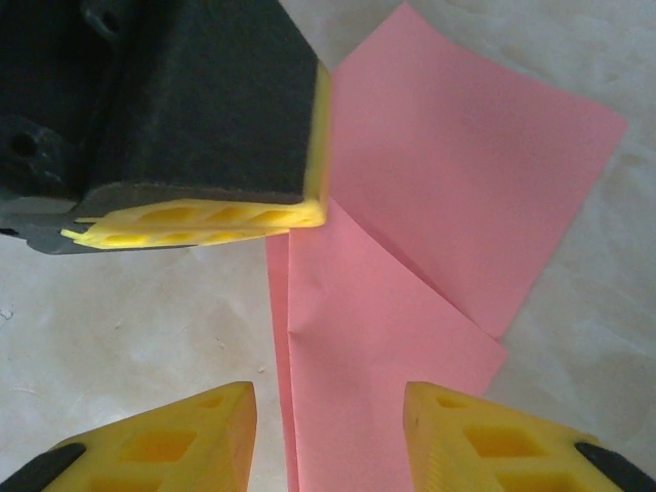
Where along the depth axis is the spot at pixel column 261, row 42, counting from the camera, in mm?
74 mm.
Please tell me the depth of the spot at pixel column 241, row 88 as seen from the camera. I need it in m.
0.069 m.
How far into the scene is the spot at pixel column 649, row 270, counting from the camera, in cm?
13.2 cm.
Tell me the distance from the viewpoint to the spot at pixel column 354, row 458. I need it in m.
0.126 m.
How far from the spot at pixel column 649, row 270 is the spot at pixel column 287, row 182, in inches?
5.1 in.
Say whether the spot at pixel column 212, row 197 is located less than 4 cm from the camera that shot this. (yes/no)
No.
